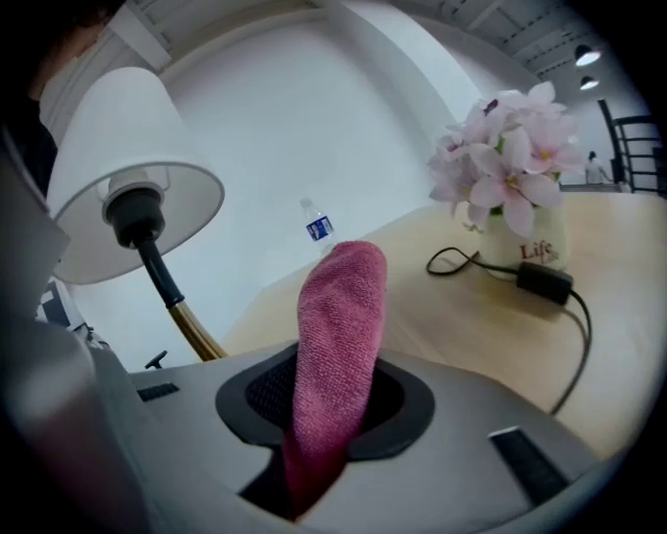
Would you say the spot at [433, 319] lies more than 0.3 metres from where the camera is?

No

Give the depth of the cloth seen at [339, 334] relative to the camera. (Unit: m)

0.076 metres

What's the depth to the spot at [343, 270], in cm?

9.8 centimetres

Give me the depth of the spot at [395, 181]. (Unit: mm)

800 millimetres

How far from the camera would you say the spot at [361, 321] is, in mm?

79 millimetres

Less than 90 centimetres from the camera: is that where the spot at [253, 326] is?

Yes

